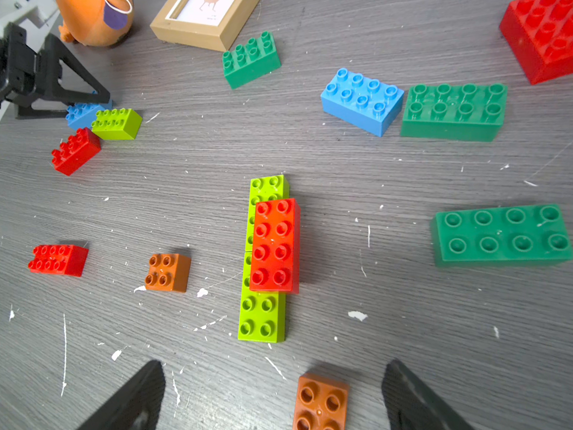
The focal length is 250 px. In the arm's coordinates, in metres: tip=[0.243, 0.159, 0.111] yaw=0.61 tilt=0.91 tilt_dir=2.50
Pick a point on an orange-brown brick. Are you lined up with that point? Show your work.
Orange-brown brick: at (320, 411)
Going straight down, the gripper lands at: (330, 355)
Offset right in the picture: about -0.005 m
Offset up in the picture: about -0.028 m
Picture right, in the arm's axes = (cos(yaw), sin(yaw)) = (cos(0.61), sin(0.61)) = (0.820, 0.573)
Picture up, in the arm's axes = (-sin(yaw), cos(yaw)) = (-0.573, 0.820)
Move = offset right * picture right + offset up * picture up = -0.005 * (0.820, 0.573) + (-0.028) * (-0.573, 0.820) = (0.012, -0.026) m
Target = tip + move = (0.243, 0.159) + (0.012, -0.026) = (0.255, 0.133) m
Length of the move = sqrt(0.012^2 + (-0.026)^2) = 0.029 m
Lined up (within 0.02 m)? 0.029 >= 0.02, so no
